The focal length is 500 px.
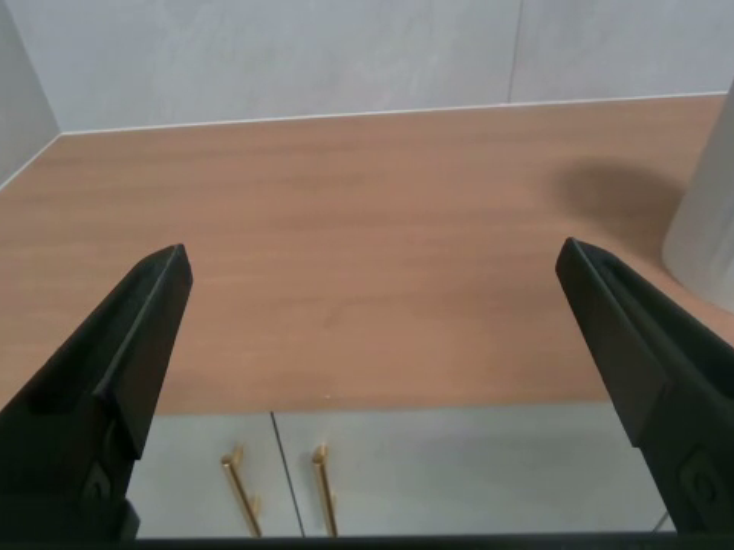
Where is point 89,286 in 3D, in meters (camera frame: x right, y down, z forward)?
(-0.290, 0.012, 0.500)

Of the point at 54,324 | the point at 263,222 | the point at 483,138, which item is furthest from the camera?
the point at 483,138

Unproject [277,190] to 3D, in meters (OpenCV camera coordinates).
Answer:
(-0.121, -0.114, 0.661)

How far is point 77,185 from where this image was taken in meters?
0.687

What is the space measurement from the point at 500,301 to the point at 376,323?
0.121 metres

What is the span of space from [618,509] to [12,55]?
1031mm

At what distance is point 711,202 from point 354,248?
332 millimetres

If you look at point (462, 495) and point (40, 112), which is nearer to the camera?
point (462, 495)

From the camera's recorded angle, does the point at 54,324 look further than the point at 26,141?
No

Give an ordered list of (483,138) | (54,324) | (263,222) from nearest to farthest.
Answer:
(54,324)
(263,222)
(483,138)

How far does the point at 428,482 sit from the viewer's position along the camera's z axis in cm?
48.7

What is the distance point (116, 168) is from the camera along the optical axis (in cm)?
72.6

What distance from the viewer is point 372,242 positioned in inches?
21.96

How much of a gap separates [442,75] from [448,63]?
2.1 centimetres

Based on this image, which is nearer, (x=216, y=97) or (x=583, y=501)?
(x=583, y=501)

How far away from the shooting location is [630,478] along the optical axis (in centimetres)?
50.5

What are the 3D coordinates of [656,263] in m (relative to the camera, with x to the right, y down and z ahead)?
(0.293, -0.012, 0.519)

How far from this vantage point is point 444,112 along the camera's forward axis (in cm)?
88.0

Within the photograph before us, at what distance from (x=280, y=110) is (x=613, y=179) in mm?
535

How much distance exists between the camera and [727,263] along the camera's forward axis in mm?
444

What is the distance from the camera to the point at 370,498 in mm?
505

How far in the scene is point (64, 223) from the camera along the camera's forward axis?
23.71 inches

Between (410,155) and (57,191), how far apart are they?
507mm
